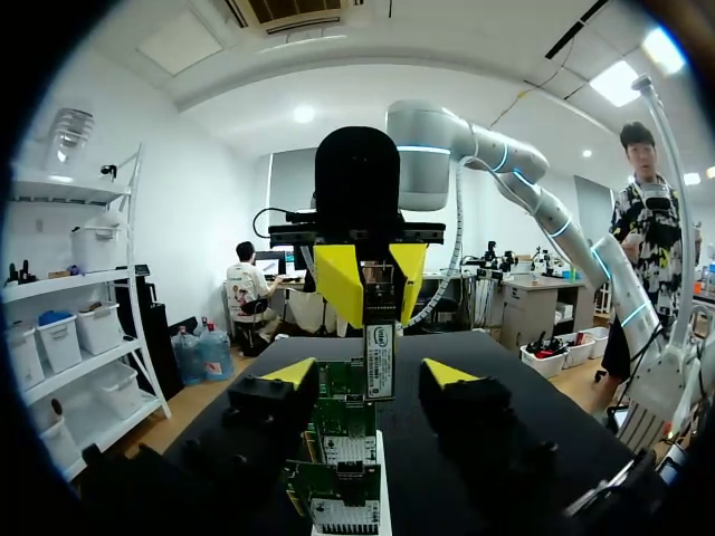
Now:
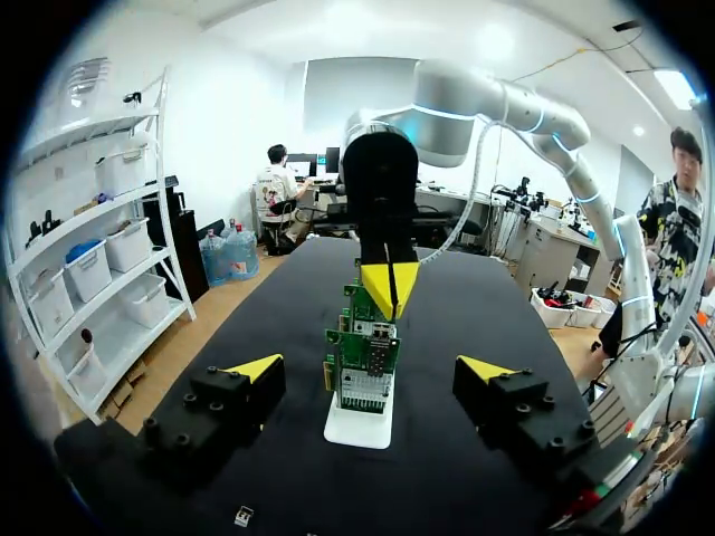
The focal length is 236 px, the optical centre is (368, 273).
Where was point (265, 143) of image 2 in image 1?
[232, 241]
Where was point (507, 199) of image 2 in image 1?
[477, 268]
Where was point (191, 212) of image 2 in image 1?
[162, 306]
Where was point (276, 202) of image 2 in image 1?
[247, 301]
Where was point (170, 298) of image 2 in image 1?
[143, 392]
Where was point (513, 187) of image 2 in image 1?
[480, 254]
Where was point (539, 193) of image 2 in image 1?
[507, 253]
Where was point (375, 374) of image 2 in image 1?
[356, 504]
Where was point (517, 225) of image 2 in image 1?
[492, 290]
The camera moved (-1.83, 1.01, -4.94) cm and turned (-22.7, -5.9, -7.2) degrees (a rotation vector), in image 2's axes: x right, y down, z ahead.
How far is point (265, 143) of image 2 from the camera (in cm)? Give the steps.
In image 1: (232, 241)
Lens distortion: too large to triangulate
Depth by eye ≈ 255.2 cm
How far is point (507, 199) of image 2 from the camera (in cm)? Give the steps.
In image 1: (477, 268)
Lens distortion: too large to triangulate
Depth by eye ≈ 227.8 cm
